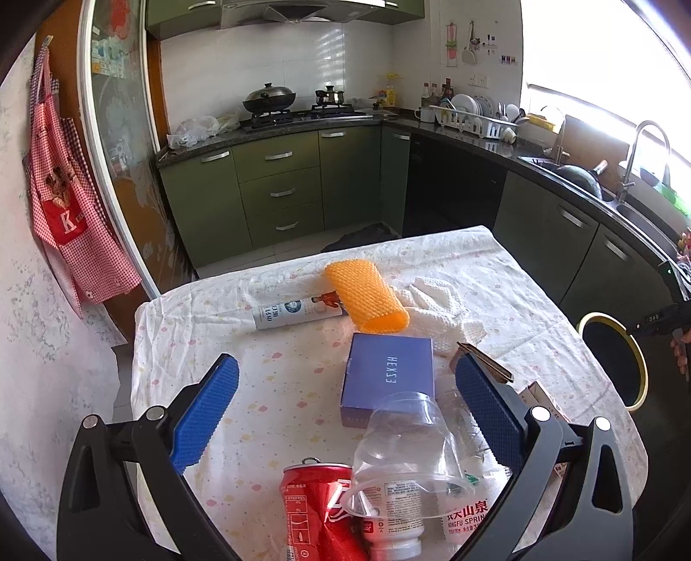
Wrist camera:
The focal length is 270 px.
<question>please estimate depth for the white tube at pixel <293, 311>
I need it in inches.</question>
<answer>~12.0 inches</answer>
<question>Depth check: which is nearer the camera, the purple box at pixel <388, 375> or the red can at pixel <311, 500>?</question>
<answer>the red can</answer>
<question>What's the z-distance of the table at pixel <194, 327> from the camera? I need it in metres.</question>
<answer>~0.306 metres</answer>
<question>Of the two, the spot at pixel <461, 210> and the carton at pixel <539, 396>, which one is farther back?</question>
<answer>the spot at pixel <461, 210></answer>
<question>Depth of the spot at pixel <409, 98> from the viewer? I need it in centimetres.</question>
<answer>~156.9 centimetres</answer>
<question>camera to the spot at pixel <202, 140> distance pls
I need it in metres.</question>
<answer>~1.196 metres</answer>
